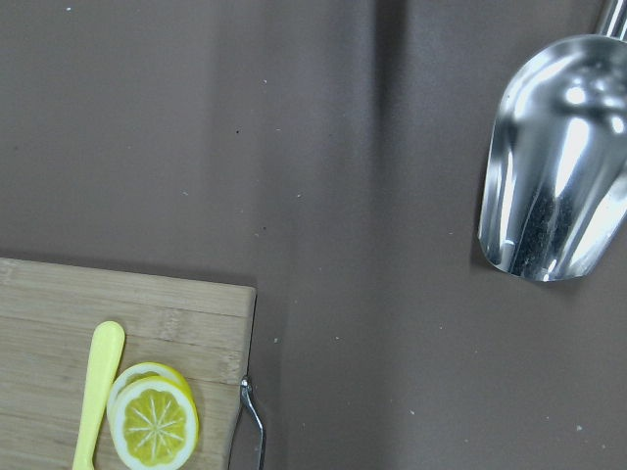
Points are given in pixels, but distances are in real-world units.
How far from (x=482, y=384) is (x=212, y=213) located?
220mm

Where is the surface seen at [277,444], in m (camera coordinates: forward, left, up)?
(0.308, 0.024, -0.144)

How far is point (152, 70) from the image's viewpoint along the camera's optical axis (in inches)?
13.78

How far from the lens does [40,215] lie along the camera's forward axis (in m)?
0.35

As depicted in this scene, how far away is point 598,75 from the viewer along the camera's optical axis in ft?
0.88

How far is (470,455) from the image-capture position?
0.29 meters

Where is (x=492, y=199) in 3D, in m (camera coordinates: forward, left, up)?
(0.289, -0.114, 0.022)

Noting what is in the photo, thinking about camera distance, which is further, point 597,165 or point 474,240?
point 474,240

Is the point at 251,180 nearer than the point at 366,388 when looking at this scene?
No

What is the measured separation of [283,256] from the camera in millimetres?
321

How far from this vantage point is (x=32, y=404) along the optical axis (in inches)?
12.31

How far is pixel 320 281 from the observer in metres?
0.32

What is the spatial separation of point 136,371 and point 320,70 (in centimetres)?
24.7

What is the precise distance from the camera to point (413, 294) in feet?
1.01

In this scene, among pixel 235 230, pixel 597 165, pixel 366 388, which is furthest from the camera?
pixel 235 230

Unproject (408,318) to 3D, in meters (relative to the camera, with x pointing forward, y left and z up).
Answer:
(0.306, -0.064, -0.058)

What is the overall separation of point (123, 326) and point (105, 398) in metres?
0.05

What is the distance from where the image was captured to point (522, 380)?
29.3 centimetres

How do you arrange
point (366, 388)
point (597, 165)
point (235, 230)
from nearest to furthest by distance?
point (597, 165), point (366, 388), point (235, 230)

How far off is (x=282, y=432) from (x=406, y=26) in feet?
0.98

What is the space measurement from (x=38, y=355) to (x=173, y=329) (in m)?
0.10

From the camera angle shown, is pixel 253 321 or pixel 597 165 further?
pixel 253 321

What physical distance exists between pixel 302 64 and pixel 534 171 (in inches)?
7.01
